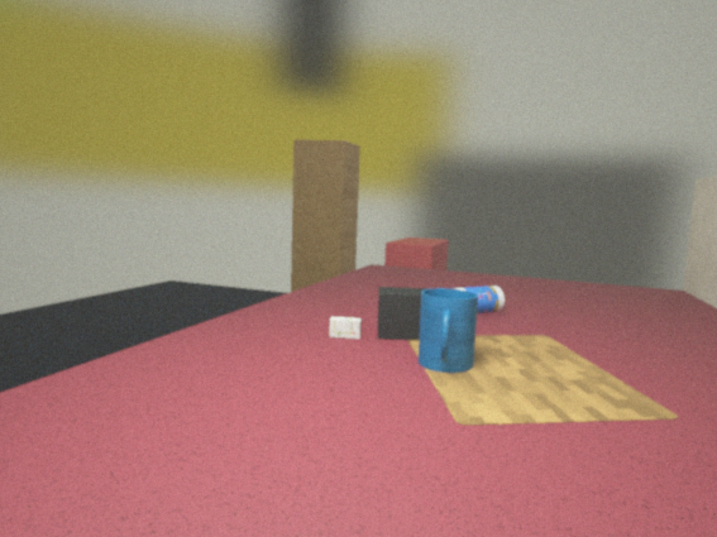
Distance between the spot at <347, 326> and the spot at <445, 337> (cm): 24
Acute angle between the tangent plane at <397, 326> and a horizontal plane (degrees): 90
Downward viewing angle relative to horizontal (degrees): 8
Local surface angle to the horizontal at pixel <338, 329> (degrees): 90
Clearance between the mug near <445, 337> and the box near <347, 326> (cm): 13
